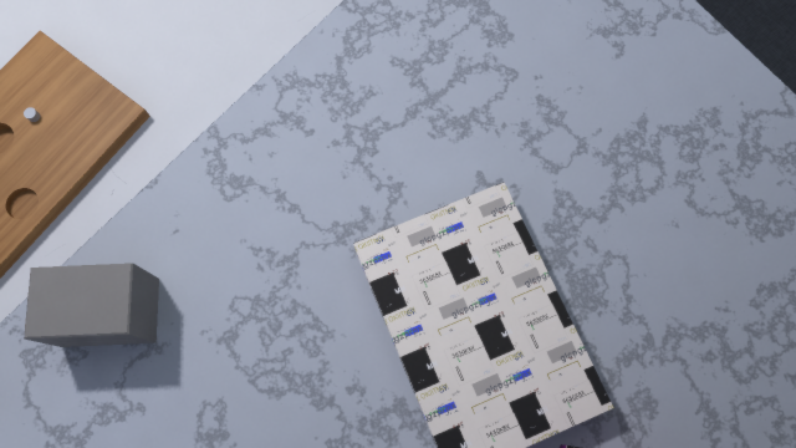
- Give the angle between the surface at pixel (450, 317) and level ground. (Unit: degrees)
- ~0°
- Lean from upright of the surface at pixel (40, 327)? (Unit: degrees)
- ~90°
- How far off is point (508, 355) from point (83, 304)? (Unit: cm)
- ~28.7 centimeters
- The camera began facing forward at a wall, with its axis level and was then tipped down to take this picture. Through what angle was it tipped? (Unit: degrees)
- ~74°
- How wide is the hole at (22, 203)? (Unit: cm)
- ~2.5 centimeters
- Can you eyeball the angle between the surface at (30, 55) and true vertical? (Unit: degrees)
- ~90°
